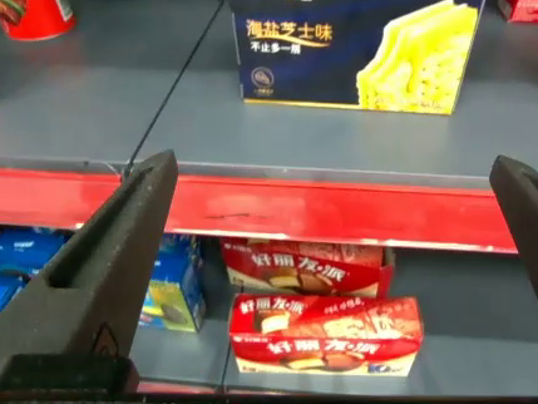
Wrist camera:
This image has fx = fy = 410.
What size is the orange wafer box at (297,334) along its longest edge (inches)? 9.4 inches end to end.
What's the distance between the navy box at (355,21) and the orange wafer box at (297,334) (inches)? It's about 15.1 inches.
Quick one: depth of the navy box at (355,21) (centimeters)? 27.1 centimeters or so.
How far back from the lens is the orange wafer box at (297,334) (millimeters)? I'd estimate 509 millimeters.
